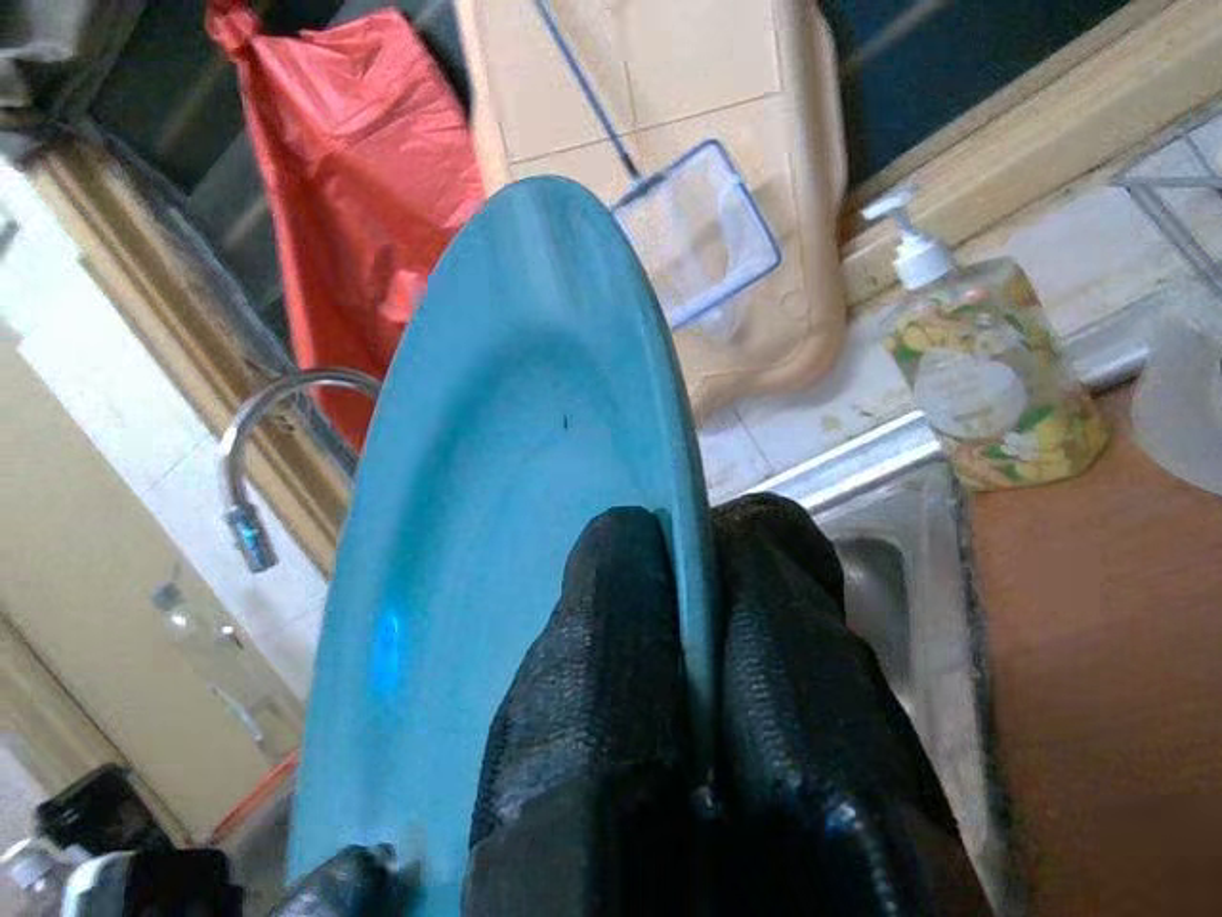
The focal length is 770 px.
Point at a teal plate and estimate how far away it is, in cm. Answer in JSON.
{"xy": [531, 415], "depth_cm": 17.5}
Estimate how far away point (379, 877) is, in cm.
20.7
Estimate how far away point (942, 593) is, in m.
0.396
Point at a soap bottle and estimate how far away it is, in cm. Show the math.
Position in the image: (969, 342)
Edge pixels: (893, 193), (1046, 482)
Apparent span = √((1046 - 893)² + (482 - 193)²) = 327 px
Physical span ≈ 18.2 cm
Depth = focal length × physical span / apparent span = 770 × 18.2 / 327 = 42.9 cm
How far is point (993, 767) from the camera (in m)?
0.280
